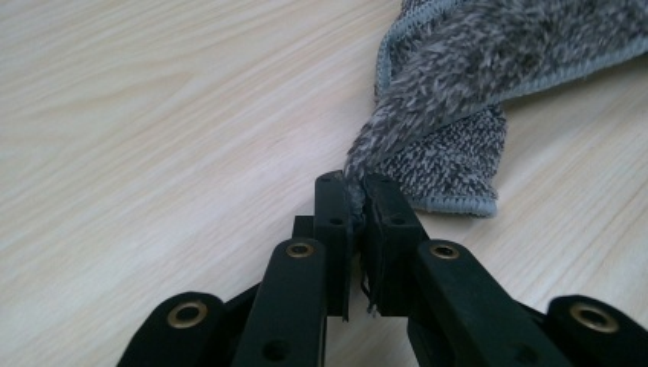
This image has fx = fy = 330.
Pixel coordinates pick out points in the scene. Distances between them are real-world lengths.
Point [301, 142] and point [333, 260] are 70 mm apart.
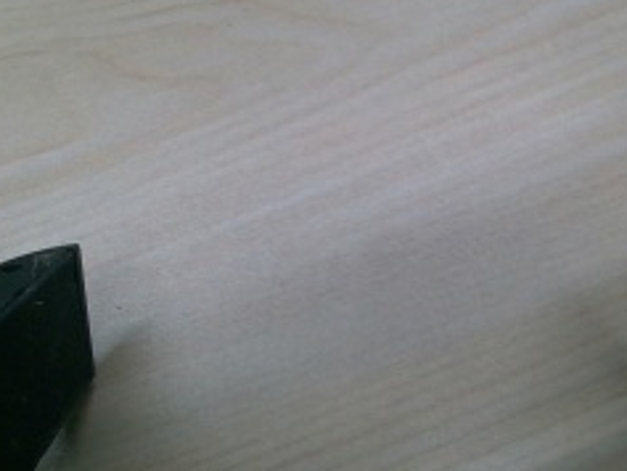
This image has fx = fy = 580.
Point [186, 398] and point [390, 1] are 101 mm apart.
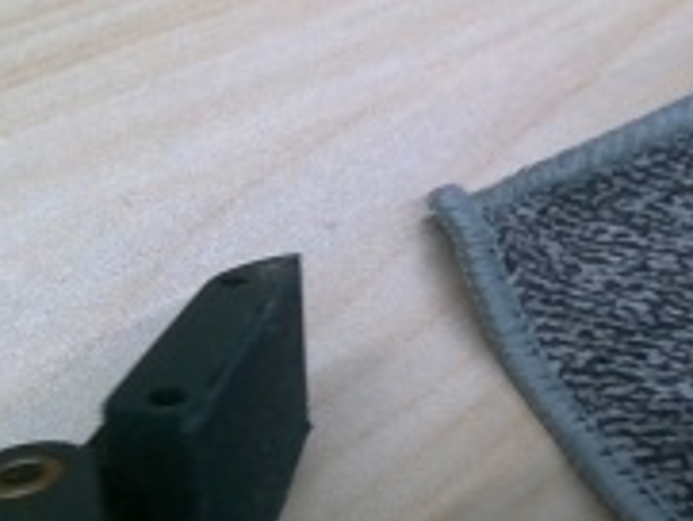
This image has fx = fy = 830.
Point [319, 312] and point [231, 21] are 53 mm apart.
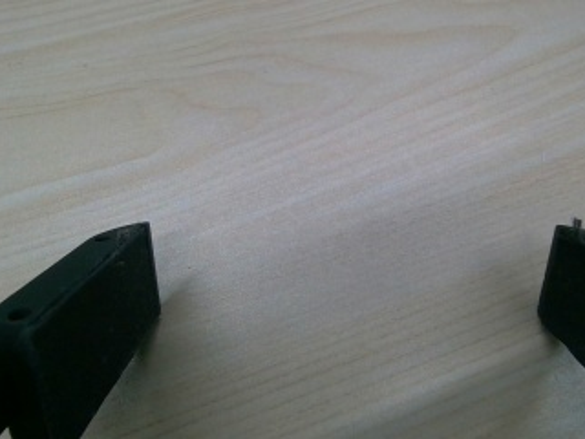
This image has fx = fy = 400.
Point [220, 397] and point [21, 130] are 105 mm apart.
